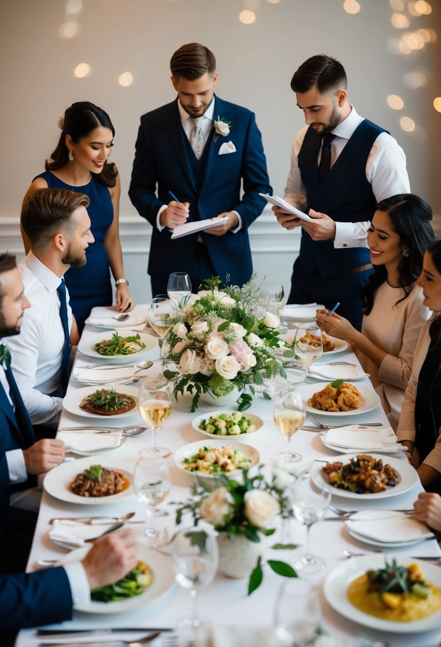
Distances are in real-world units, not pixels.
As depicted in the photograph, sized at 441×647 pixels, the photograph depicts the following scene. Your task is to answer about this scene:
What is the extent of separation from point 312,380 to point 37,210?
1185mm

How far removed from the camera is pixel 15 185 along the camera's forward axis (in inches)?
171

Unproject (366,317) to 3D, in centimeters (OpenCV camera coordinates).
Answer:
(62, -3, 279)

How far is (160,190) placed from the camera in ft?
12.0

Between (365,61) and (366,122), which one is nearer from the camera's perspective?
(366,122)

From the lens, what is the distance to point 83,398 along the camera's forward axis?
2.05 meters

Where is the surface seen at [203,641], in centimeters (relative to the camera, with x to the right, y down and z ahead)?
(-3, 48, 99)

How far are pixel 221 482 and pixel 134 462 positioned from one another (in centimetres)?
50

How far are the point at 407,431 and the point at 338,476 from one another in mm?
725

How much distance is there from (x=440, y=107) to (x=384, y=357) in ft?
8.45

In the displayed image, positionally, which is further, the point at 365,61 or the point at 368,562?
the point at 365,61

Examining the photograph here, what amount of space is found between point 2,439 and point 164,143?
6.80ft

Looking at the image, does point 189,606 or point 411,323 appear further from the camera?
point 411,323

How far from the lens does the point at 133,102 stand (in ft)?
14.0

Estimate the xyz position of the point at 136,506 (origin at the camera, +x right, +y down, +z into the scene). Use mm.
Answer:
(-188, 409, 1486)

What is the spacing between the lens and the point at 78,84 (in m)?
4.21

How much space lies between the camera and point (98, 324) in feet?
9.27

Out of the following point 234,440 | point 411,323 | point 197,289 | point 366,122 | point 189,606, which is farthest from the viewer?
point 197,289

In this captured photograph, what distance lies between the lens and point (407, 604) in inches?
44.1

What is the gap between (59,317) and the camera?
2533 mm

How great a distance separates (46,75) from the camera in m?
4.17

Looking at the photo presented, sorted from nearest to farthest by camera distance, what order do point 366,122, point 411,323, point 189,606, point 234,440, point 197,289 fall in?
point 189,606 → point 234,440 → point 411,323 → point 366,122 → point 197,289

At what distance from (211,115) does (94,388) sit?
1881 mm
